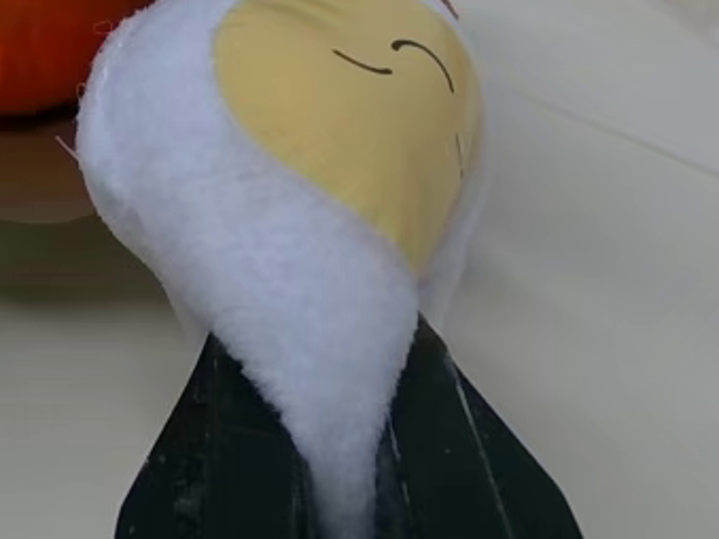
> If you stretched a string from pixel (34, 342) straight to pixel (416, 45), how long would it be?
4.9 inches
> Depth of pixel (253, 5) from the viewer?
4.2 inches
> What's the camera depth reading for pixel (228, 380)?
2.7 inches
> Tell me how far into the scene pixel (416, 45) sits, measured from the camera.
4.6 inches
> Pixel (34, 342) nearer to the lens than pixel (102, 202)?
Nope
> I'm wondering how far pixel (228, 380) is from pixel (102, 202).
1.3 inches
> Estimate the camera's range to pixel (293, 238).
2.9 inches
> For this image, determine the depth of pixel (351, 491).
2.6 inches
